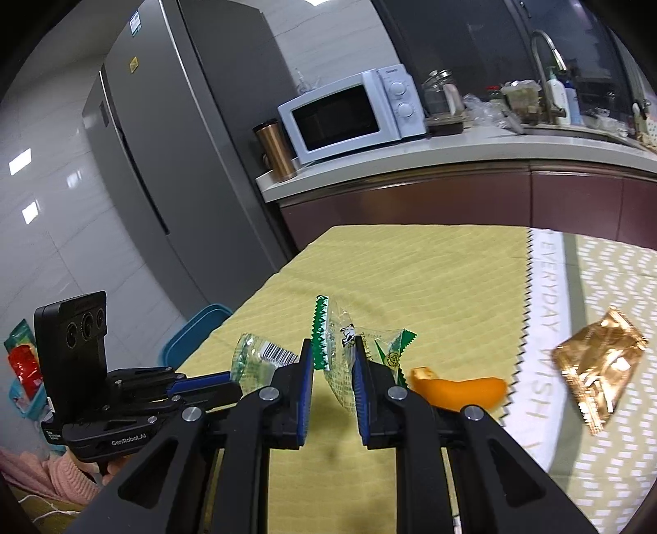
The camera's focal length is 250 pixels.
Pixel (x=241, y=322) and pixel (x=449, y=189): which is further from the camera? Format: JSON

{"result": "pixel (x=449, y=189)"}

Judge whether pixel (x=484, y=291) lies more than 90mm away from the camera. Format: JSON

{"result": true}

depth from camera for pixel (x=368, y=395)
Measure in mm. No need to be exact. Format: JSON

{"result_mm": 81}

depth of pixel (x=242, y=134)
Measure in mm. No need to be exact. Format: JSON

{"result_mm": 662}

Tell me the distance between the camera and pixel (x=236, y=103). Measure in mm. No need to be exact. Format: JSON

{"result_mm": 625}

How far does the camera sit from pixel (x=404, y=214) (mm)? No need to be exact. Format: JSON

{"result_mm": 625}

